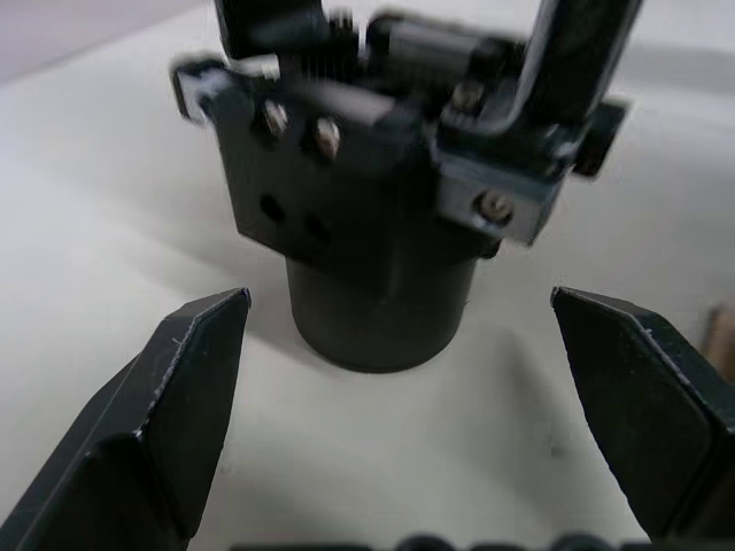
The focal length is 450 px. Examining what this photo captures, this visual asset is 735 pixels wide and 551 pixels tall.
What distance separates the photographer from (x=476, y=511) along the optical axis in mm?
87

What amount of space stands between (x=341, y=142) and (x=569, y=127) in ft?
0.109

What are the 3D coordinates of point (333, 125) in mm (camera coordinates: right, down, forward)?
(-5, -21, 65)

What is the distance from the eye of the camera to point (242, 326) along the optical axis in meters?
0.097

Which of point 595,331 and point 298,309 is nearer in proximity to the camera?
point 595,331

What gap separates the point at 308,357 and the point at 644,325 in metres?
0.074

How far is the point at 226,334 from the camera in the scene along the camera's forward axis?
84 millimetres

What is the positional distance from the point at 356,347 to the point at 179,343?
46 millimetres

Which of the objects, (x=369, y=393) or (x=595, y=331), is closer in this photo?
(x=595, y=331)

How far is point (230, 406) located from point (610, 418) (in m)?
0.069

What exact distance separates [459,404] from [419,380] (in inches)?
0.45

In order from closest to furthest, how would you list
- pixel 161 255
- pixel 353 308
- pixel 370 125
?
pixel 370 125, pixel 353 308, pixel 161 255

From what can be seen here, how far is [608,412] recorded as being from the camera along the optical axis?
78mm

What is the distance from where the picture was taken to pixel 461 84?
0.252 feet

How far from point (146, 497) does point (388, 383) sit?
6.1 cm

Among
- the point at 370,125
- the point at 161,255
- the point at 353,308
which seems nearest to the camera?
the point at 370,125

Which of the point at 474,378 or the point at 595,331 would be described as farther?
the point at 474,378

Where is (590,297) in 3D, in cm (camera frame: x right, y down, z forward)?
(4.3, 0.5, 8.6)

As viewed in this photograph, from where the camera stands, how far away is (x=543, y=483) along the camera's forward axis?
0.295ft

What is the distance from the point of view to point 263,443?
9.5 centimetres

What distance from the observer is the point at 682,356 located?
65 millimetres

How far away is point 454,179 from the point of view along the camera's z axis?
67 millimetres

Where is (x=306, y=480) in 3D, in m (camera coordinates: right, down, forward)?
(-0.012, 0.042, 0.090)
